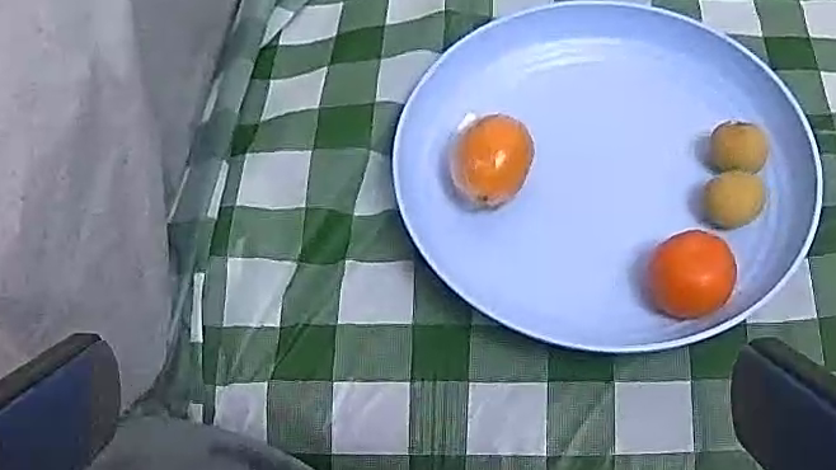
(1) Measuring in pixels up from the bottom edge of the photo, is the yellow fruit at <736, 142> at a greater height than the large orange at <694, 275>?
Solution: Yes
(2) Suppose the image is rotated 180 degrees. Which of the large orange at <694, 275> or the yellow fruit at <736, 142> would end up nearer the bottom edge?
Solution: The yellow fruit
